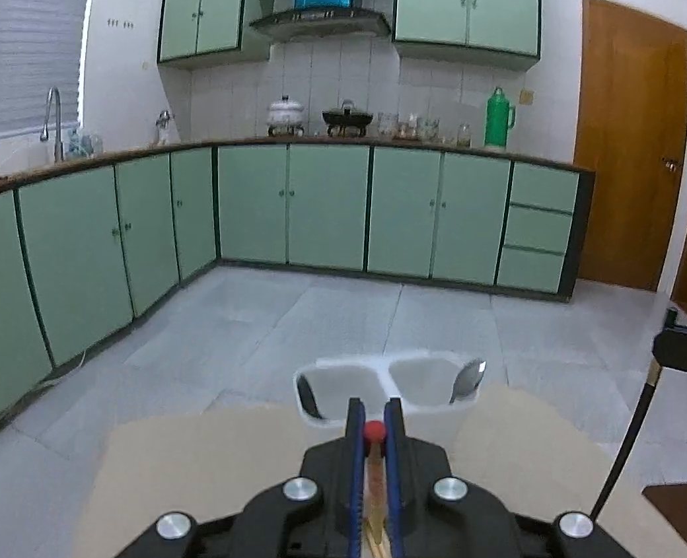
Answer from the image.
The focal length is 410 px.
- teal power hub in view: no
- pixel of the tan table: x=213, y=475
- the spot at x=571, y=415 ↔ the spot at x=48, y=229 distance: 1946 millimeters
